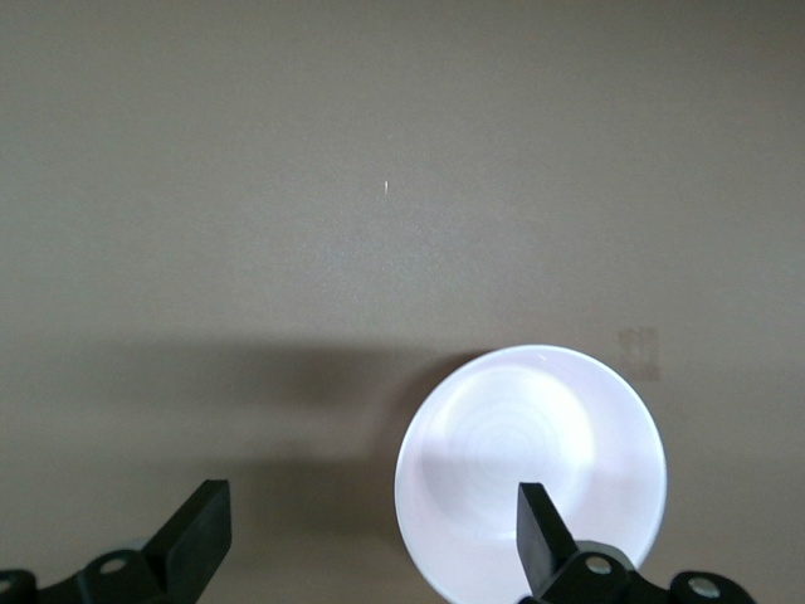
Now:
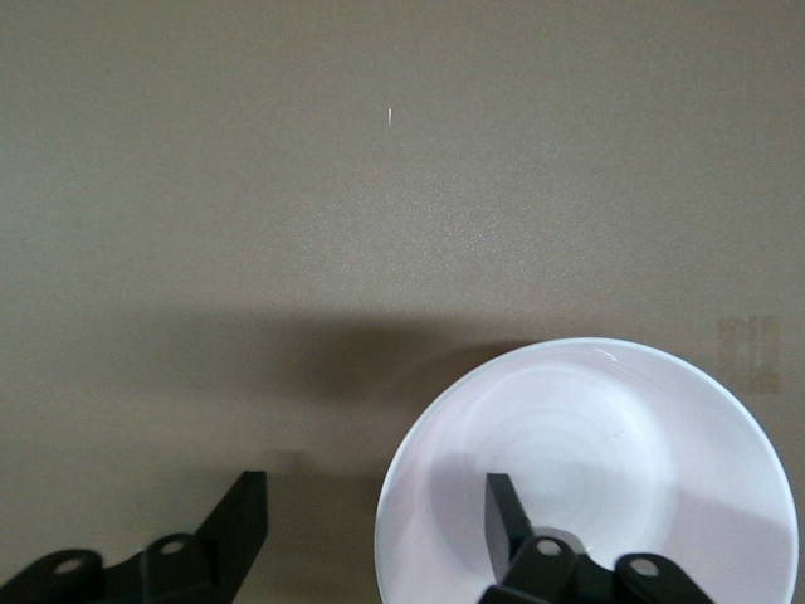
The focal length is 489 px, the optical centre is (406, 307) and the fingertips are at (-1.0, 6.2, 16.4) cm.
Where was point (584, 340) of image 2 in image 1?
[528, 347]
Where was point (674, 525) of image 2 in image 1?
[593, 480]
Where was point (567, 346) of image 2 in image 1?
[517, 352]
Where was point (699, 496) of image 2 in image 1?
[608, 459]
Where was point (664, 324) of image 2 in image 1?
[582, 334]
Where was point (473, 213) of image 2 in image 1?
[448, 257]
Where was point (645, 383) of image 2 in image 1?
[571, 376]
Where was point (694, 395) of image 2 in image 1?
[604, 385]
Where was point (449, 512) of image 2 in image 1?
[436, 479]
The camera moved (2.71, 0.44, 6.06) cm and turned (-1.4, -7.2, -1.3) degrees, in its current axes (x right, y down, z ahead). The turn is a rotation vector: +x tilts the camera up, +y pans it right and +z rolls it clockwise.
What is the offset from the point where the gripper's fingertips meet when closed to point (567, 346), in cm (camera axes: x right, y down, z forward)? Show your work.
Match in image 1: (517, 352)
Lens distortion: small
Without the rotation = (517, 352) rotated by (1.4, 7.2, 1.3) degrees = (583, 345)
Parallax in x = 583 − 567 = 16 px
Pixels from centre = 583 − 406 = 177 px
Depth = (focal length × move right − pixels from centre × move ahead) ÷ parallax = (489 × 2.71 − 177 × 6.06) ÷ 16 = (1325.19 − 1072.62) ÷ 16 = 252.57 ÷ 16 = 15.8 cm
Right of the camera = (x − centre x) × depth ÷ focal length = (567 − 406) × 15.8 ÷ 489 = 5.2 cm
Down from the camera = (y − centre y) × depth ÷ focal length = (346 − 307) × 15.8 ÷ 489 = 1.3 cm
From the fingertips = (right, down, depth) − fingertips = (5.2, 1.3, 15.8) − (-1.0, 6.2, 16.4) = (6.2, -4.9, -0.6) cm
Between the fingers? no
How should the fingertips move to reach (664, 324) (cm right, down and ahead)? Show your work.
Match in image 1: (582, 334)
Lens distortion: small
Without the rotation = (582, 334) rotated by (1.4, 7.2, 1.3) degrees = (654, 328)
Parallax in x = 654 − 664 = -10 px
Pixels from centre = 654 − 406 = 248 px
Depth = (focal length × move right − pixels from centre × move ahead) ÷ parallax = (489 × 2.71 − 248 × 6.06) ÷ (-10) = (1325.19 − 1502.88) ÷ (-10) = -177.69 ÷ (-10) = 17.8 cm
Right of the camera = (x − centre x) × depth ÷ focal length = (664 − 406) × 17.8 ÷ 489 = 9.4 cm
Down from the camera = (y − centre y) × depth ÷ focal length = (324 − 307) × 17.8 ÷ 489 = 0.6 cm
From the fingertips = (right, down, depth) − fingertips = (9.4, 0.6, 17.8) − (-1.0, 6.2, 16.4) = (10.4, -5.6, 1.4) cm
Between the fingers? no
